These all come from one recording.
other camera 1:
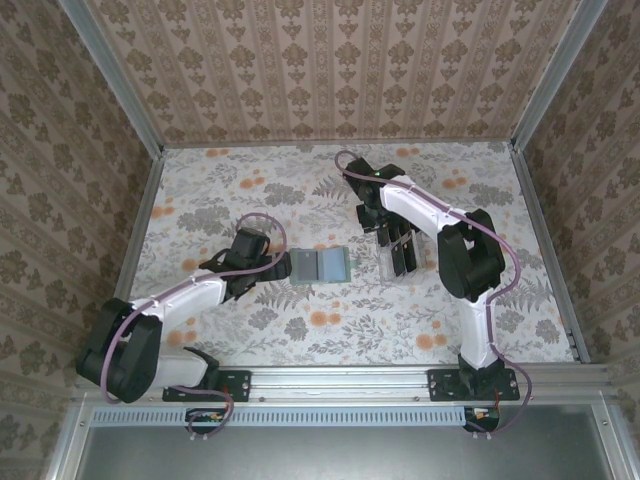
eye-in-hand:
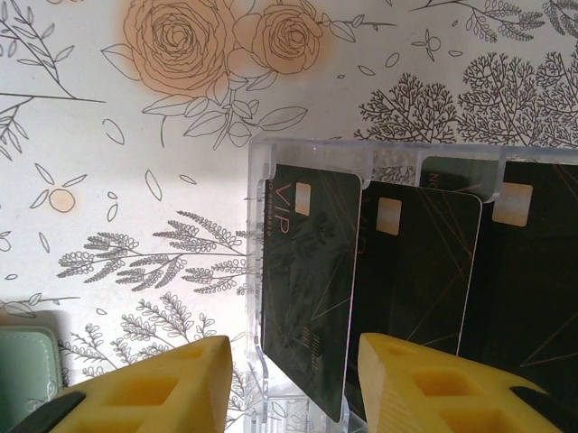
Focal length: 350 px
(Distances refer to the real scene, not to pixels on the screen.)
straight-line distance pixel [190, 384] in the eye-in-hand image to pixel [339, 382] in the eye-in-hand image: 6.3 cm
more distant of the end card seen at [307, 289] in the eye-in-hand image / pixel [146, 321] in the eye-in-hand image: pixel [146, 321] in the eye-in-hand image
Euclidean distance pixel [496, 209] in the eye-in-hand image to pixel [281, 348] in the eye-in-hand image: 9.5 cm
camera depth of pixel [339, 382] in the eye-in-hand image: 11.4 cm
